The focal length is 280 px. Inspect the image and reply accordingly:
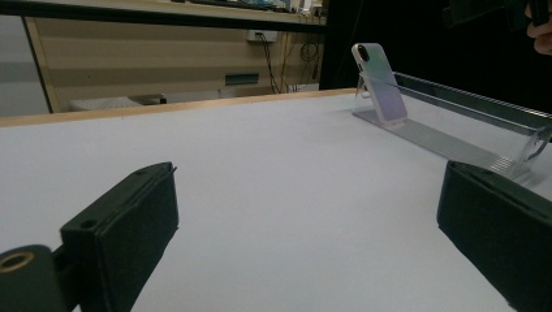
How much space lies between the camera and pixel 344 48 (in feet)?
4.45

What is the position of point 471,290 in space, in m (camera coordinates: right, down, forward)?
(0.135, 0.093, 0.193)

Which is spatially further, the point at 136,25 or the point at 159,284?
the point at 136,25

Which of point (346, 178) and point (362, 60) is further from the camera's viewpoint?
point (362, 60)

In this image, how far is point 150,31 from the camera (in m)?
1.26

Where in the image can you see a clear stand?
[449,147]

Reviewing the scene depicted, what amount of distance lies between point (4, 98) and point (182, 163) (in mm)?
1242

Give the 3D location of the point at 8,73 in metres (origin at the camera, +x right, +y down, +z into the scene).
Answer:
(-1.003, -0.310, 1.053)

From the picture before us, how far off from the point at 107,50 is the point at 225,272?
134.7 cm

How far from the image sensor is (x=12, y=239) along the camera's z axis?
0.628 ft

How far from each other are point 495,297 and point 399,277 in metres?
0.06

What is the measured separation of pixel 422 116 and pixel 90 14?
99.5 centimetres

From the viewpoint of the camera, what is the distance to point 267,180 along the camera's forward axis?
291 millimetres

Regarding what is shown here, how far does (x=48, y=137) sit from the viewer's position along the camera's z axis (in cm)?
32.1

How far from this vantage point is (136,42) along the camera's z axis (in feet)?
4.11

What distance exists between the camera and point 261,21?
1.19 meters

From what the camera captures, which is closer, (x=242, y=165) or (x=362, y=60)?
(x=242, y=165)

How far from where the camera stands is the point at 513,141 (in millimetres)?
323
